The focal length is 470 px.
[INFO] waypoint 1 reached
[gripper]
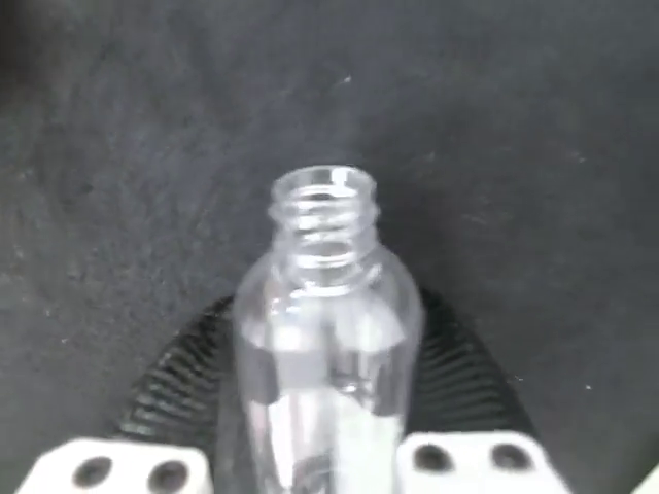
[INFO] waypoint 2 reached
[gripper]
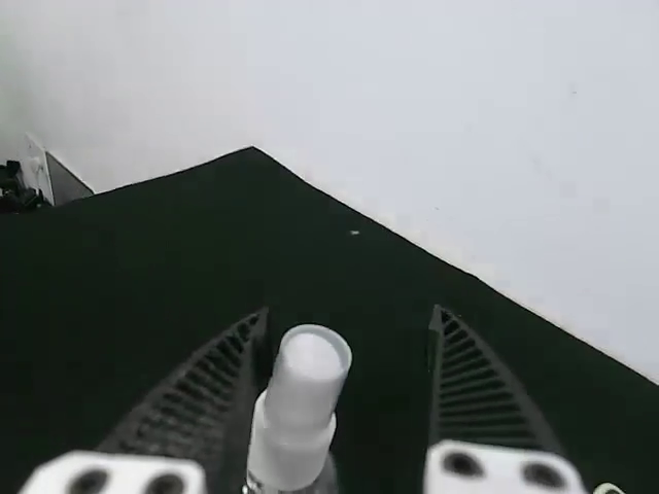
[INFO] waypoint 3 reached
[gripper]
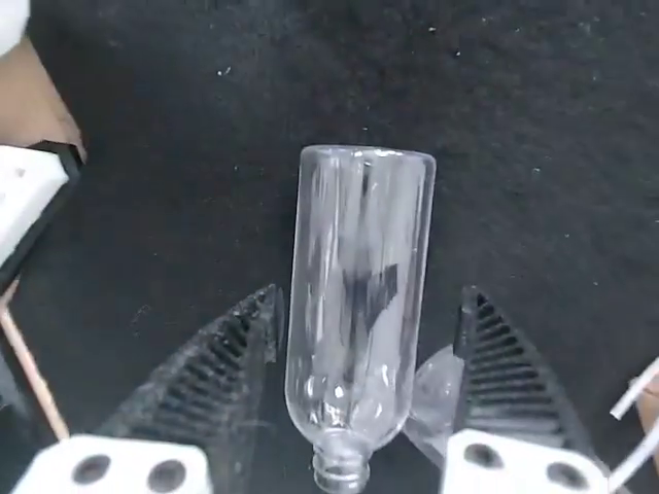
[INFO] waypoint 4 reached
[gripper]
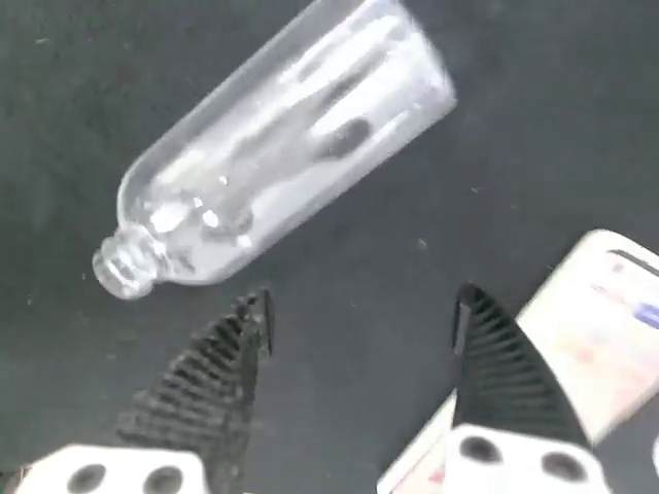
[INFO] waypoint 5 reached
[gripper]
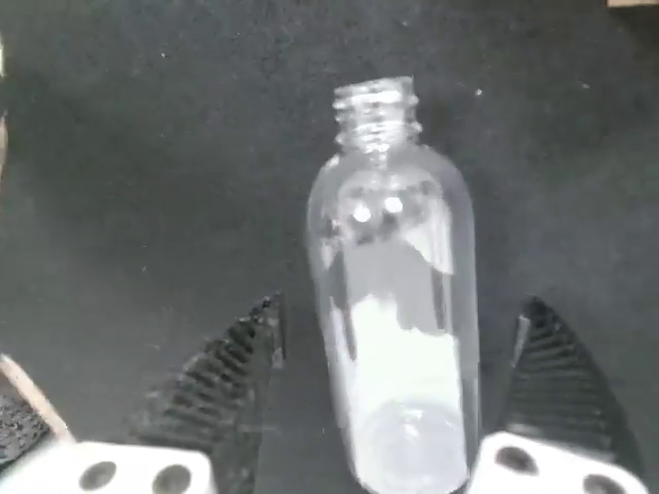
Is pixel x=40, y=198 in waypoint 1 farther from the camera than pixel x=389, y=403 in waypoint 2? no
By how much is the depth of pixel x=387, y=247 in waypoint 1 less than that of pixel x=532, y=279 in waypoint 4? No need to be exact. 3 inches
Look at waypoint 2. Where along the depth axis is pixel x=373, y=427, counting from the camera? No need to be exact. 10 inches
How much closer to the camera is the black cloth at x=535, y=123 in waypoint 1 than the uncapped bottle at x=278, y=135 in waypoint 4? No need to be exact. 2 inches
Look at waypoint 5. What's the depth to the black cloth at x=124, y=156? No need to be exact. 6 inches
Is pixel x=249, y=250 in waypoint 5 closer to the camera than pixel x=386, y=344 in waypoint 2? yes
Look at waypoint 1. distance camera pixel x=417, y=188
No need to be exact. 4 inches
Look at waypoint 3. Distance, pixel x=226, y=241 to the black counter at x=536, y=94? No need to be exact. 5 inches
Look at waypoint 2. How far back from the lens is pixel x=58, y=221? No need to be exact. 14 inches
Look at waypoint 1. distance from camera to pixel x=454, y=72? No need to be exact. 4 inches
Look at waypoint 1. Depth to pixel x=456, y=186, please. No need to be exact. 4 inches
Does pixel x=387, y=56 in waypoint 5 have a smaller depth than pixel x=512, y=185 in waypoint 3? yes
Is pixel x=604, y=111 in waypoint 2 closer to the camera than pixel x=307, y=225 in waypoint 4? no
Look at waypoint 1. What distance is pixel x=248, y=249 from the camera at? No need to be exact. 5 inches
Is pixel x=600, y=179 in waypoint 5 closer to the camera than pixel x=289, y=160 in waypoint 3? yes
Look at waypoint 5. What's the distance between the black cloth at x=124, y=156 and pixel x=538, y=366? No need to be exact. 5 inches
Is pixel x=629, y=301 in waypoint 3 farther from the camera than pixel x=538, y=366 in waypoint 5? yes
